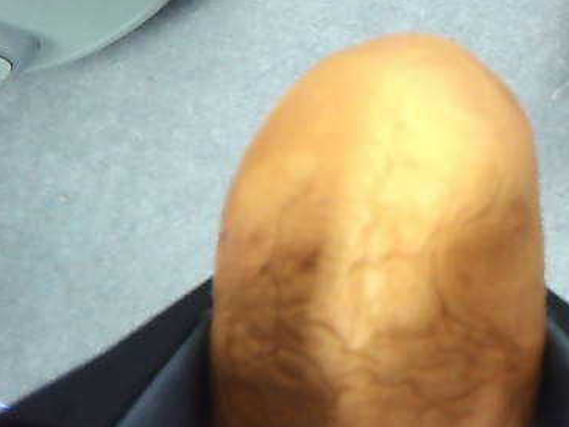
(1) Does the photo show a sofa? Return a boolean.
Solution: False
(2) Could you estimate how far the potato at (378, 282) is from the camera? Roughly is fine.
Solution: 0.09 m
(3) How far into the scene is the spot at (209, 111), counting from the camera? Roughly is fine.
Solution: 0.35 m
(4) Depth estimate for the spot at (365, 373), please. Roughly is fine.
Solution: 0.09 m
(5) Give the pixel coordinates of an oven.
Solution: This photo doesn't show any oven.
